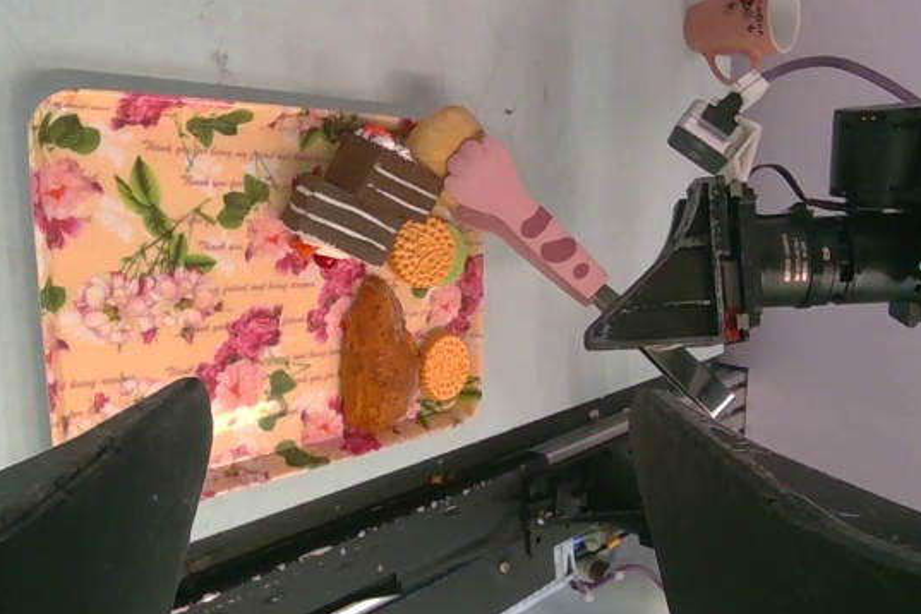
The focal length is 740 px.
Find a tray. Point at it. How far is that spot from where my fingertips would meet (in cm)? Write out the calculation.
Where the fingertips would meet: at (413, 403), depth ≈ 14.9 cm
Tray: at (186, 295), depth ≈ 39.7 cm
Forward = object depth - fingertip depth = 39.7 - 14.9 = 24.8 cm
Right of the fingertips ≈ -12.6 cm
Down from the fingertips ≈ -2.8 cm
Straight-line distance = √(forward² + right² + down²) = √(24.8² + (-12.6)² + (-2.8)²) = 28.0 cm
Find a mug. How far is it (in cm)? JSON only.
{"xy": [740, 21], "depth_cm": 67.3}
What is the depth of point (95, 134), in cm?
35.9
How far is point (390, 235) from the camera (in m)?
0.448
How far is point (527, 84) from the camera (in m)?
0.573
